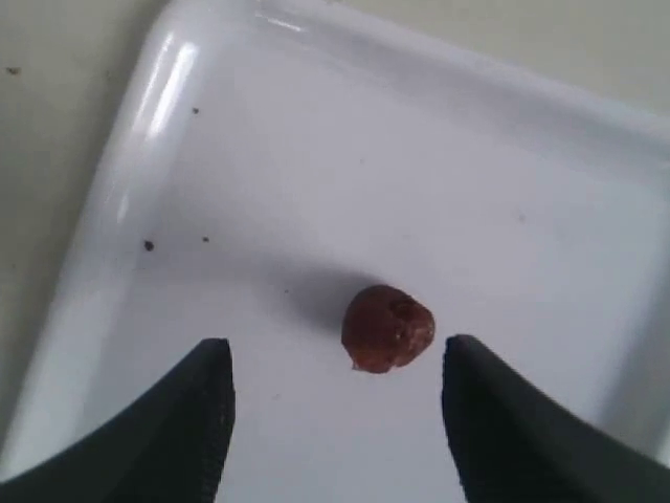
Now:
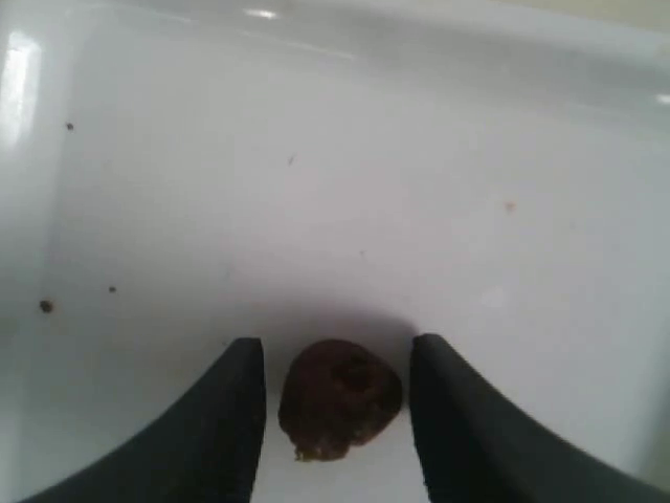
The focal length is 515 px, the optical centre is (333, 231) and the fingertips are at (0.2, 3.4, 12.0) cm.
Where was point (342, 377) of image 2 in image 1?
[393, 309]
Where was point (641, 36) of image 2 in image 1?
[611, 107]
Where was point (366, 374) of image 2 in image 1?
[411, 310]
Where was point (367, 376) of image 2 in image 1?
[412, 311]
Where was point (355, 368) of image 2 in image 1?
[402, 305]
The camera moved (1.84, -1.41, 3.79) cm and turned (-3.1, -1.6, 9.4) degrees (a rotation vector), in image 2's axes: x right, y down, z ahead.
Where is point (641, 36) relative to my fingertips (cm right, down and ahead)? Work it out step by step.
In image 1: (611, 107)
Lens distortion: too large to triangulate
Estimated depth ≈ 10.4 cm
Right of the camera = (x - centre x) × depth / focal length = (641 - 333) × 10.4 / 515 = 6.2 cm
Down from the camera = (y - centre y) × depth / focal length = (36 - 231) × 10.4 / 515 = -3.9 cm
Offset = (right, down, depth) - fingertips = (6.2, -3.9, 10.4) - (0.2, 3.4, 12.0) = (6.0, -7.3, -1.6) cm
Would the fingertips close on that exact spot? no
